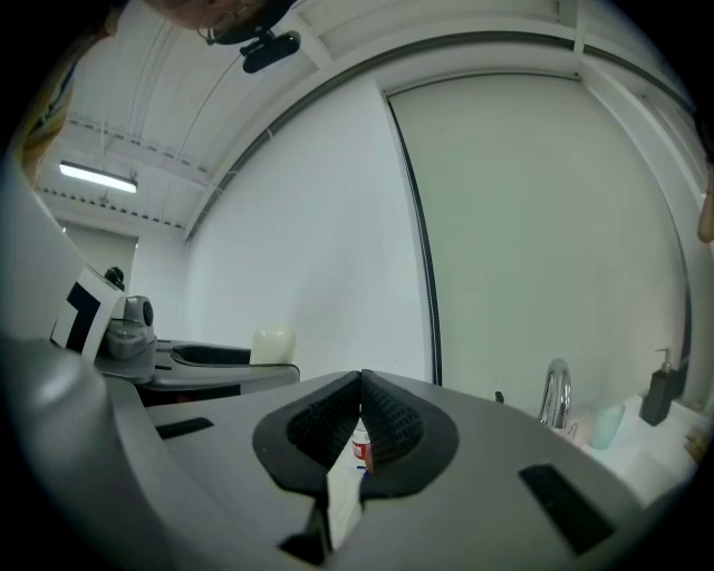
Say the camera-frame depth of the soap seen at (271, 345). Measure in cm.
11.9 cm
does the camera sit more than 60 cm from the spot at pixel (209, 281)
yes
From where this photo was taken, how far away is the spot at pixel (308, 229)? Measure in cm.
67.9 cm
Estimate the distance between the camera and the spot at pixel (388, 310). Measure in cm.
45.8 cm
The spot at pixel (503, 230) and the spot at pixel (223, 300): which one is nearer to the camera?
the spot at pixel (503, 230)
